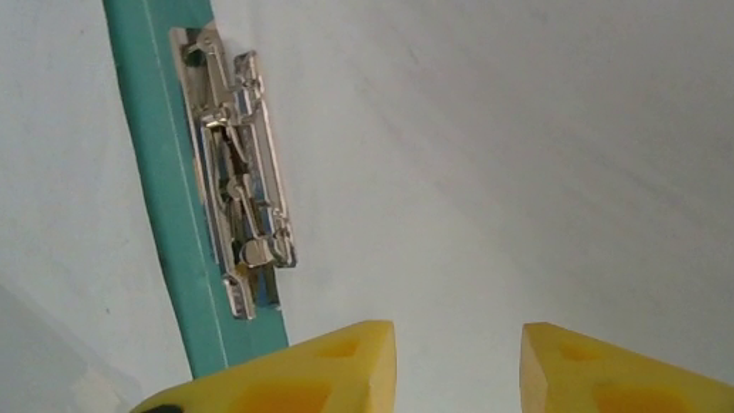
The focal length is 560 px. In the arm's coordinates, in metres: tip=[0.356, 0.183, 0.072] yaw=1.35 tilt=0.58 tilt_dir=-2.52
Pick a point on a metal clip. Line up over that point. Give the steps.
Metal clip: at (241, 177)
Going straight down, the gripper lands at: (551, 262)
Error right in the image: about -0.104 m
Error up in the image: about 0.016 m
Image right, in the arm's axes = (cos(yaw), sin(yaw)) = (cos(1.35), sin(1.35)) = (0.219, 0.976)
Image up, in the arm's axes = (-sin(yaw), cos(yaw)) = (-0.976, 0.219)
Move = error right * image right + error up * image up = -0.104 * (0.219, 0.976) + 0.016 * (-0.976, 0.219) = (-0.038, -0.098) m
Target = tip + move = (0.356, 0.183) + (-0.038, -0.098) = (0.318, 0.085) m
Length of the move = sqrt((-0.038)^2 + (-0.098)^2) = 0.105 m
Lined up already (within 0.02 m)? 0.105 >= 0.02, so no
